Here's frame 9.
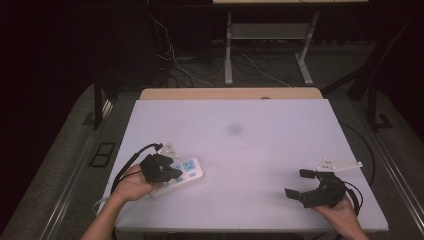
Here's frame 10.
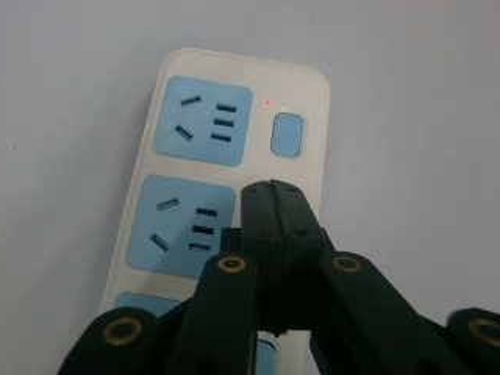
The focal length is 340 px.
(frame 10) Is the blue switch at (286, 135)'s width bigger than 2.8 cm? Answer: No.
